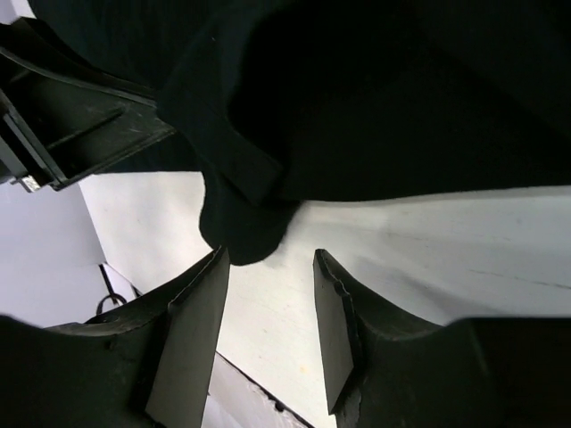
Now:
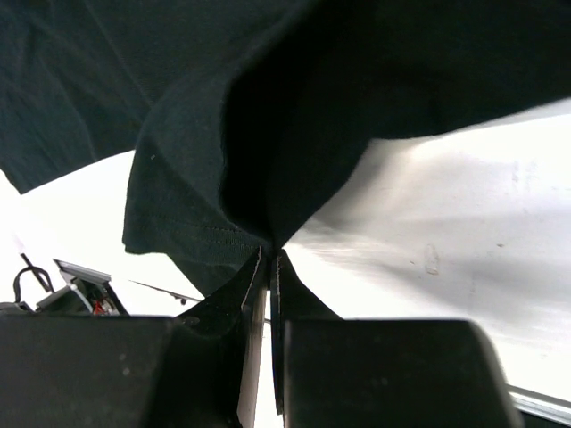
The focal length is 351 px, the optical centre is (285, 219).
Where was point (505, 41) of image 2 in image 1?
moved
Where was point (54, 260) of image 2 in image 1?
[133, 287]
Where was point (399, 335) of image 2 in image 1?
on the gripper
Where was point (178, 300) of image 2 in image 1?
[272, 402]
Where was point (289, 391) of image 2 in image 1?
on the gripper
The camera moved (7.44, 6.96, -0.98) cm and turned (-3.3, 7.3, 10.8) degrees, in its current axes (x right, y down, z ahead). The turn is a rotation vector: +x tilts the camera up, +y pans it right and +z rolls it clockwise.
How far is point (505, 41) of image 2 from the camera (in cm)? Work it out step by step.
In image 1: it moved, so can't triangulate
Estimated depth ≈ 8.8 cm
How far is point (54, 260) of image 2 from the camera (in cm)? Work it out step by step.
In image 1: (133, 287)
Lens distortion: small
Without the rotation = (133, 287) rotated by (3.3, -7.3, -10.8) degrees = (94, 303)
Disparity in y = 303 − 260 = 43 px
Pixels from centre = 303 − 219 = 84 px
Depth = (focal length × move down − pixels from centre × move ahead) ÷ disparity = (351 × 6.96 − 84 × (-0.98)) ÷ 43 = (2442.96 − (-82.32)) ÷ 43 = 2525.28 ÷ 43 = 58.7 cm
